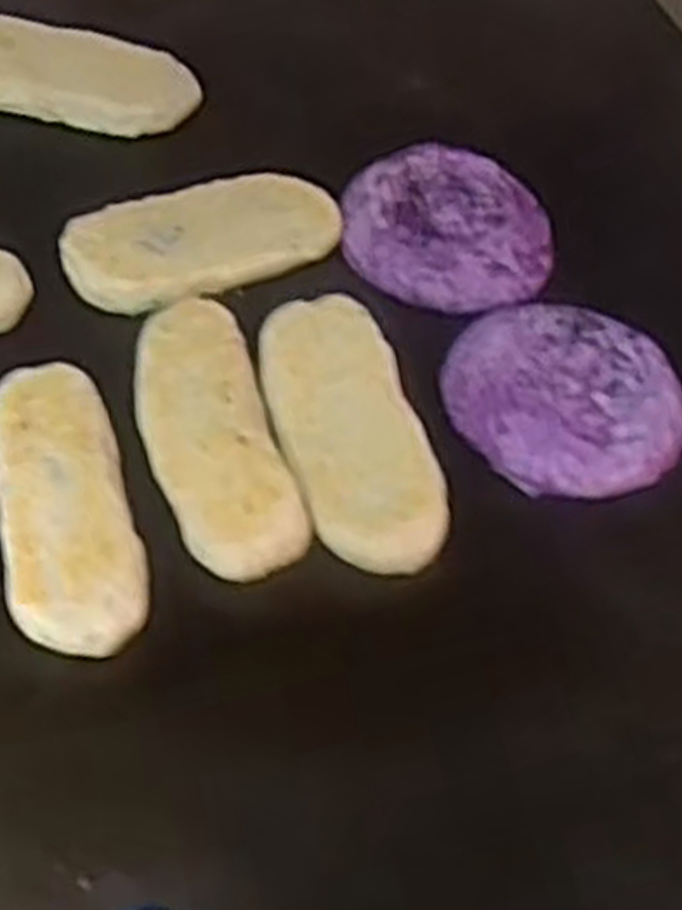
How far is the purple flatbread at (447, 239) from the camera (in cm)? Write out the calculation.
Opposite edges: (342, 236), (553, 236)
Real span ≈ 11.7 cm
Span in pixels = 553 - 342 = 211 px
Focal length ≈ 1250 px
Depth = focal length × real span / span in pixels = 1250 × 11.7 / 211 = 69.3 cm
